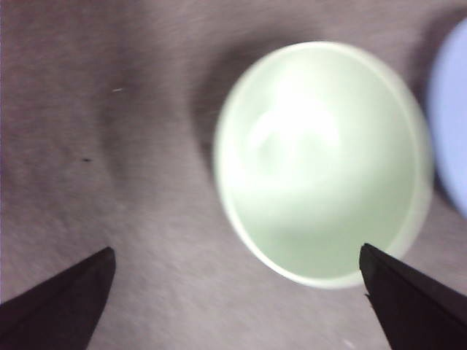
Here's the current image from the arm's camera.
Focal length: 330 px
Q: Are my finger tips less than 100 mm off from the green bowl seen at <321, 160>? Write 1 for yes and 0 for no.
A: 0
